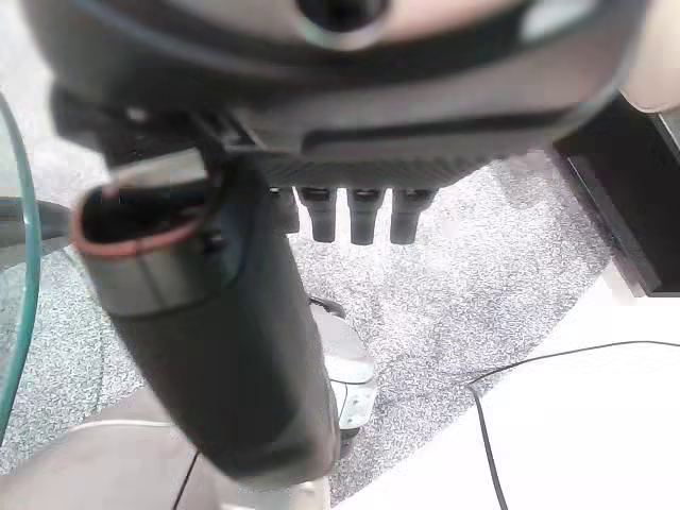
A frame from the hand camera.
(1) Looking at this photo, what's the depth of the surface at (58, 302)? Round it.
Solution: approx. 60 cm
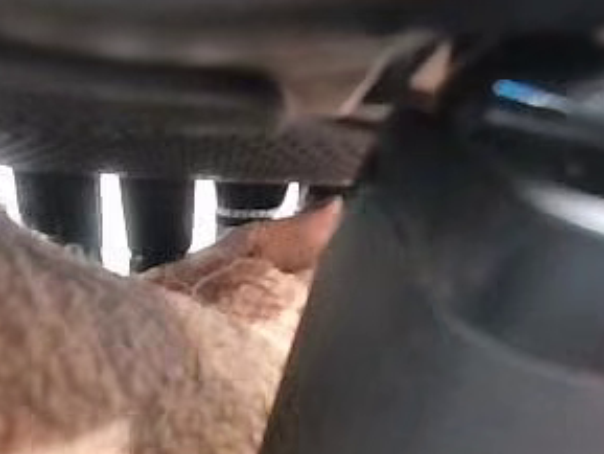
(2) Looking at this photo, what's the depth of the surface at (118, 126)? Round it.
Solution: approx. 7 cm
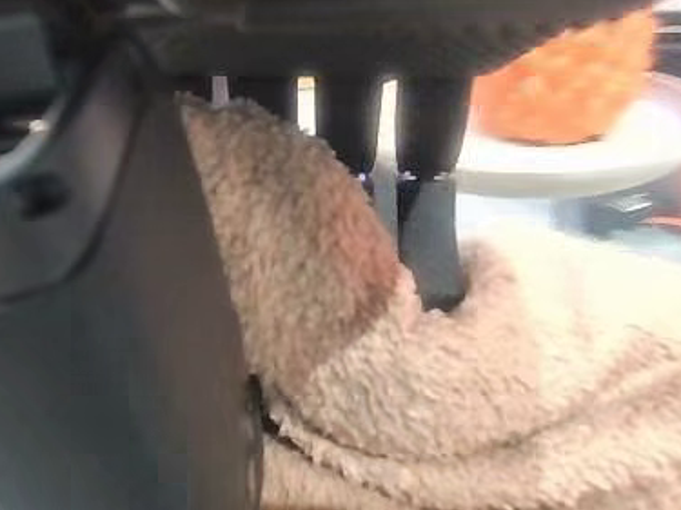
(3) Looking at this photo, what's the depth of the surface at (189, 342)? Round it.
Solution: approx. 7 cm
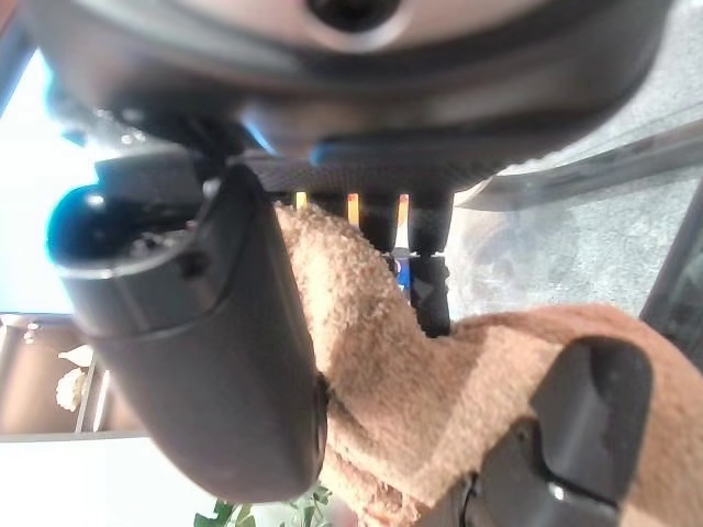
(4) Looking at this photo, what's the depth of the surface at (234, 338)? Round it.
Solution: approx. 6 cm
